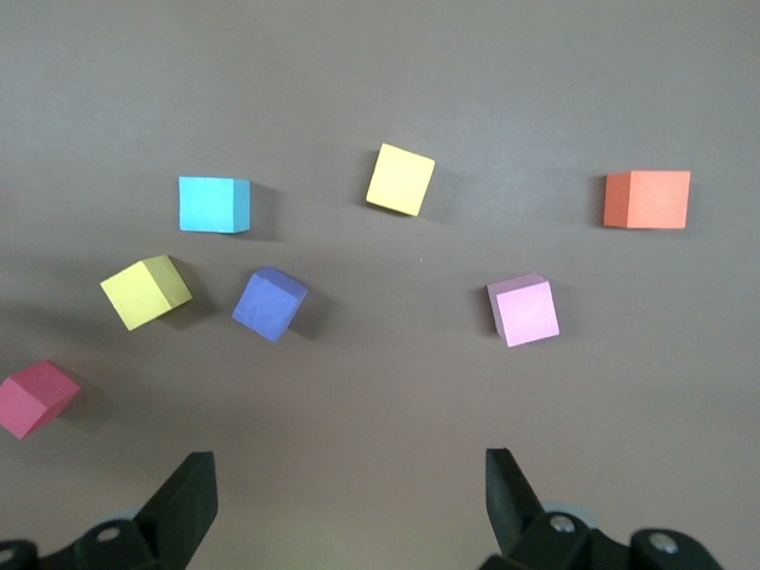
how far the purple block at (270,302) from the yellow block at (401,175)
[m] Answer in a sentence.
That's roughly 0.204 meters.
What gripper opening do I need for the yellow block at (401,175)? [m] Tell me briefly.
Somewhere near 0.058 meters.
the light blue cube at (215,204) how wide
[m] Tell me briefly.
Somewhere near 0.077 meters.
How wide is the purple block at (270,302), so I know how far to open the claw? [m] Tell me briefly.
0.062 meters wide.
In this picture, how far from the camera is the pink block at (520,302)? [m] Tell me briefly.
Maybe 0.509 meters.
